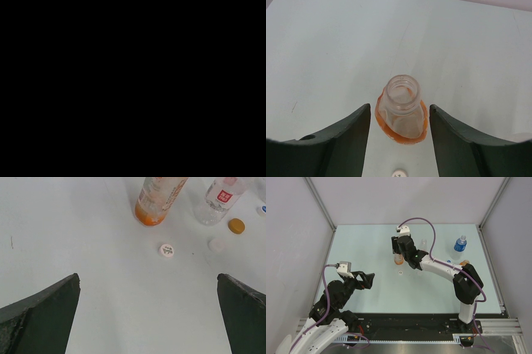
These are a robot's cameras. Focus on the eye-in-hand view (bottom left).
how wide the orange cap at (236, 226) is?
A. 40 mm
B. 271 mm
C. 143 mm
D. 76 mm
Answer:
A
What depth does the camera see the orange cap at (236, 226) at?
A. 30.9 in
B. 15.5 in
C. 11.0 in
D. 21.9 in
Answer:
D
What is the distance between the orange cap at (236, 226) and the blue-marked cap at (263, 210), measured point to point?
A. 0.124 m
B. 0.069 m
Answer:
A
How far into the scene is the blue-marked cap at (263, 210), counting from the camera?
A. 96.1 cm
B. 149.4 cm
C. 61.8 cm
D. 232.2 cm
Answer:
C
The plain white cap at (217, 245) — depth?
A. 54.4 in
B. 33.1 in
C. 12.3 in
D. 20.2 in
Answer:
D
